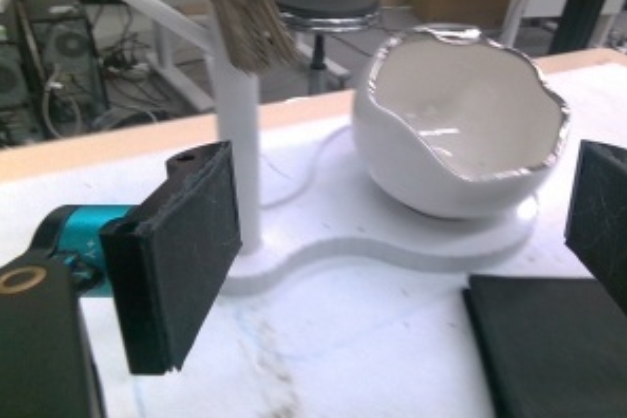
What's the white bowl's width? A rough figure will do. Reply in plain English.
The real-world width of the white bowl is close to 122 mm.

